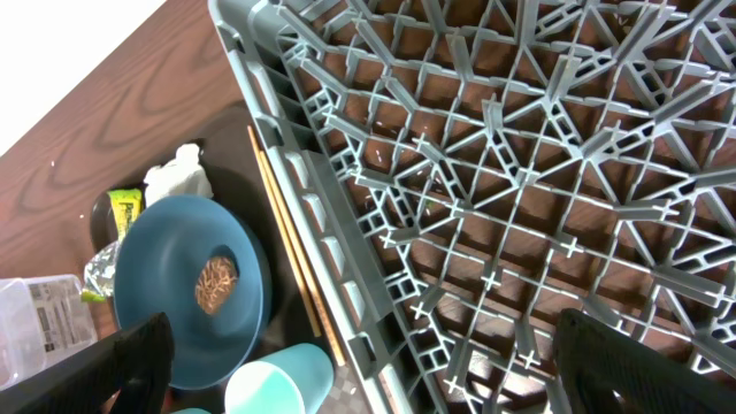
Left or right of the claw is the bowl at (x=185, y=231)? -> left
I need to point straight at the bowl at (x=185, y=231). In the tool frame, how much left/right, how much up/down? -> left: 21.2 centimetres and down: 13.9 centimetres
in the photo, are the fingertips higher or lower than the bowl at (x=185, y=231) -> lower
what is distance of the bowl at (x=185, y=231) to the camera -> 43.6 centimetres
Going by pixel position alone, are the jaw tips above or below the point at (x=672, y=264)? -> below
